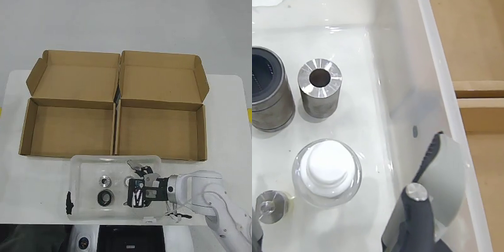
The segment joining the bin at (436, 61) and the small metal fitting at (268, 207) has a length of sixteen centimetres.
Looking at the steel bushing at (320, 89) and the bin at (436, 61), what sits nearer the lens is the bin.
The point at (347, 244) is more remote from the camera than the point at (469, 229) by seven centimetres.
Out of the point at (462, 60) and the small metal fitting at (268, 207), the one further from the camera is the point at (462, 60).
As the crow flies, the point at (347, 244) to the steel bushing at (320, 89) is fourteen centimetres.
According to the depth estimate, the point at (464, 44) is twenty-nine centimetres from the camera.
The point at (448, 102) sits fourteen centimetres from the camera.
